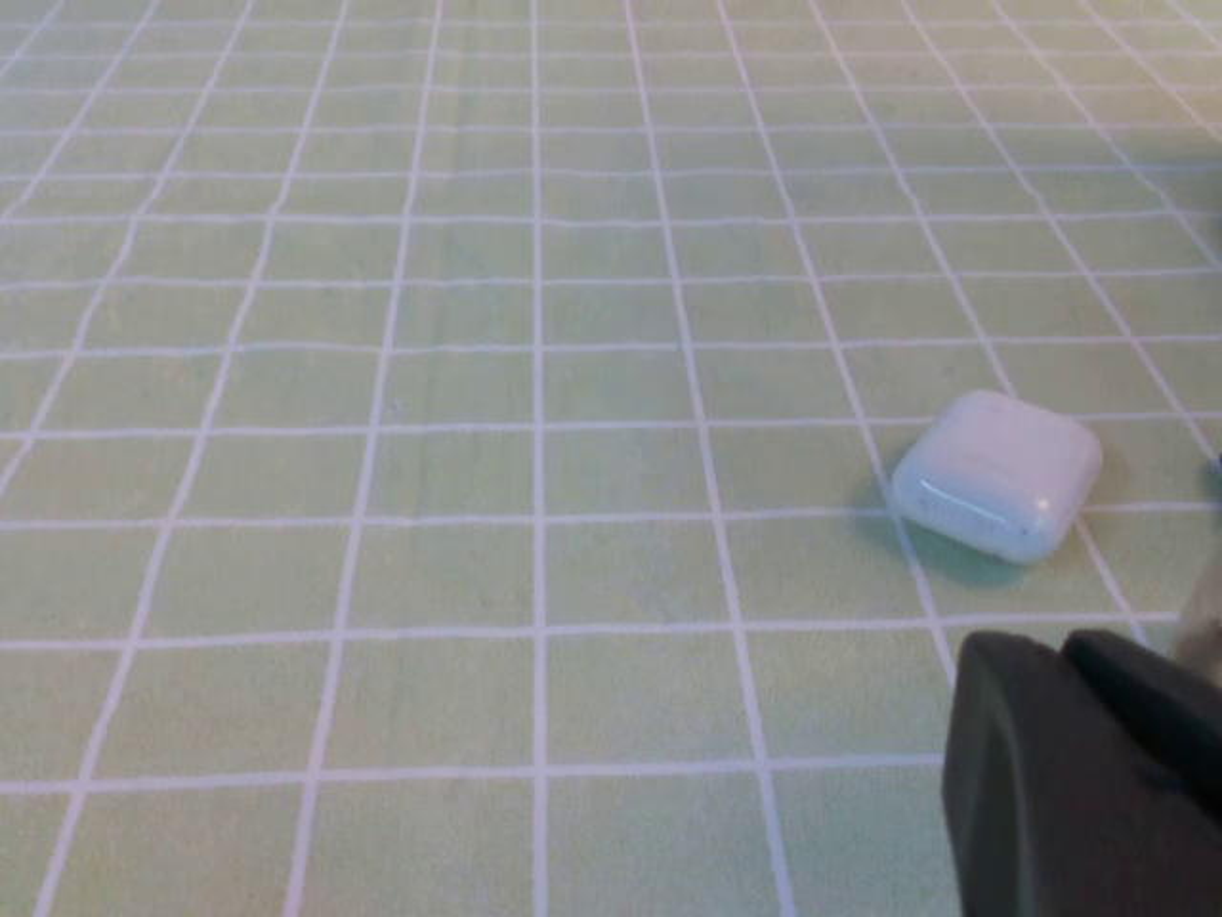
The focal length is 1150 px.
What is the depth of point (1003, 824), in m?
0.098
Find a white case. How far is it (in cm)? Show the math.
Pixel: (995, 476)
Endpoints: (918, 439), (1079, 508)
Apparent span = sqrt((1079 - 918)^2 + (508 - 439)^2) = 175 px
Physical span ≈ 4.3 cm
Depth = focal length * physical span / apparent span = 1150 * 4.3 / 175 = 28.3 cm
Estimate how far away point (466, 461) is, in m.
0.326
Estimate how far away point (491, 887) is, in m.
0.230
